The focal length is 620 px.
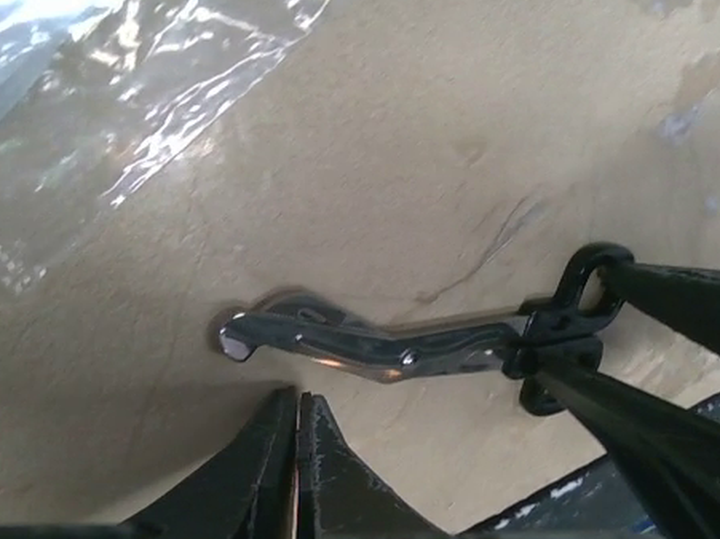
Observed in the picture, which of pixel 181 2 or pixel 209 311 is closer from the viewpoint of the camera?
pixel 181 2

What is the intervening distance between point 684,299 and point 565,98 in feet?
0.230

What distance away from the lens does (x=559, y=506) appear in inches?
10.01

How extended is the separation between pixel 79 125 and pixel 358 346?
80 millimetres

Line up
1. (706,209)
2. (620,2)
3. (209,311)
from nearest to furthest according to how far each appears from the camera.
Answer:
1. (209,311)
2. (620,2)
3. (706,209)

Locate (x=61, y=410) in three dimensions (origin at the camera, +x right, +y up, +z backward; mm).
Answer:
(-58, -27, -117)

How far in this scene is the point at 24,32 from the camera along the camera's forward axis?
82mm

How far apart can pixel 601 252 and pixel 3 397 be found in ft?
0.546

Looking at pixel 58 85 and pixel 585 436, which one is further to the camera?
pixel 585 436

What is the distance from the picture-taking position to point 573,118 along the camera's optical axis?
0.168 metres

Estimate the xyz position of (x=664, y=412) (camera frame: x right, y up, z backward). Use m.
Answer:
(0.076, -0.036, -0.156)

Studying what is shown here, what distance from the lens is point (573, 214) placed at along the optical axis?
0.607ft

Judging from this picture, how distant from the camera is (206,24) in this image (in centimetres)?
10.5

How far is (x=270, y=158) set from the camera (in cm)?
12.2

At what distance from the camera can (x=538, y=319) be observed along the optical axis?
0.190 metres

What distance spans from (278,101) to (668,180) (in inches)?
5.69

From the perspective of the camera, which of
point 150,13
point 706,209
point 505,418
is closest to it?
point 150,13

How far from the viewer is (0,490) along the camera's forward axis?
4.57 inches

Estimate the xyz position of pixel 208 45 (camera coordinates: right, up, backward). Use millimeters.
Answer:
(-26, 38, -107)

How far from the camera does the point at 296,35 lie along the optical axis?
115 mm

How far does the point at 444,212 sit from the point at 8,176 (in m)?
0.096

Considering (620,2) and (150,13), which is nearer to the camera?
(150,13)

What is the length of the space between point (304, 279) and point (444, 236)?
41mm
